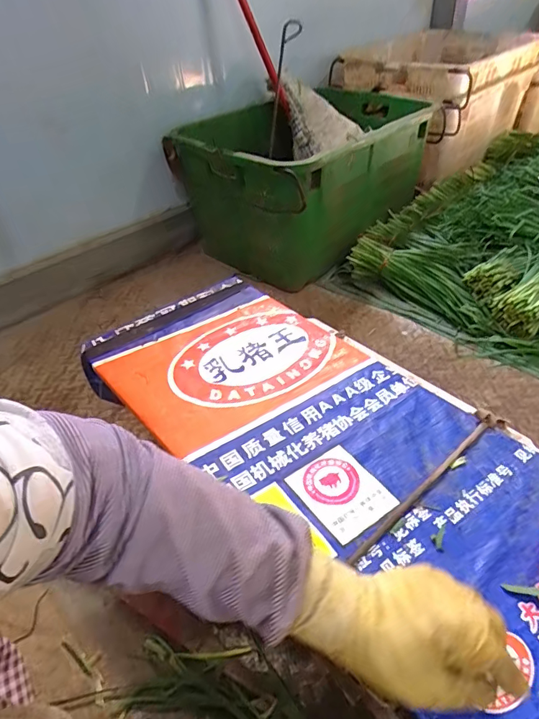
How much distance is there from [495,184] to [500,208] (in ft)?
0.60

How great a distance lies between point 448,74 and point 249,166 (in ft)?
2.30

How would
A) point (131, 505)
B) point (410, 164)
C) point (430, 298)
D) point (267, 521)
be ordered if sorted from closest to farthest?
point (131, 505) < point (267, 521) < point (430, 298) < point (410, 164)

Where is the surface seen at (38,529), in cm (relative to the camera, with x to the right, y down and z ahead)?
(-10.8, 8.0, 21.1)

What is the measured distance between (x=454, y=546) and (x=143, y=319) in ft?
1.81

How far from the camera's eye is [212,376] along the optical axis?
641 millimetres

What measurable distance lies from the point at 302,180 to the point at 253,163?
0.392 ft

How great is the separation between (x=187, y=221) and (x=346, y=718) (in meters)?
1.26

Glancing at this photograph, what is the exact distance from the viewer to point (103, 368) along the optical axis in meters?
0.66

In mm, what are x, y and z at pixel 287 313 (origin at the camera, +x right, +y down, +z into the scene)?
(31, -78, 763)

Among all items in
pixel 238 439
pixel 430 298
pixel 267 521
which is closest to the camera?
pixel 267 521

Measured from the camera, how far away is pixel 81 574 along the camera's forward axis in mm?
278

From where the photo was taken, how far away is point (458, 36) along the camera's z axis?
1733 millimetres

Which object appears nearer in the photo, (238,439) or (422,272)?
(238,439)

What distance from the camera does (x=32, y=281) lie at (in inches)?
42.01

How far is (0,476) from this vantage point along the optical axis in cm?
20.1

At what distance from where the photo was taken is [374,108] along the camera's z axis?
1460 mm

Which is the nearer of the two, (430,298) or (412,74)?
(430,298)

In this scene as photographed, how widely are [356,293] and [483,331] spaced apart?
13.07 inches

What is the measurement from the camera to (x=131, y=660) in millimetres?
589

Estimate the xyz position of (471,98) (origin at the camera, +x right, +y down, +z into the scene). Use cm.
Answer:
(59.8, -77.5, 133.5)

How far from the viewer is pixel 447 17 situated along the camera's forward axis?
182.6cm

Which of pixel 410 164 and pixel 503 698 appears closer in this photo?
pixel 503 698
